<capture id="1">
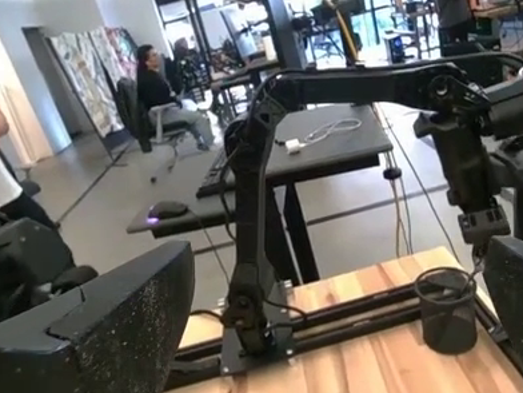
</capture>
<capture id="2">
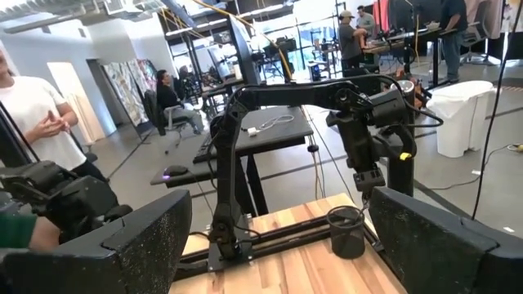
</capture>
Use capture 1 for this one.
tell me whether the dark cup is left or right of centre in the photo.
right

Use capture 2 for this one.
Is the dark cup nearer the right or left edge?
right

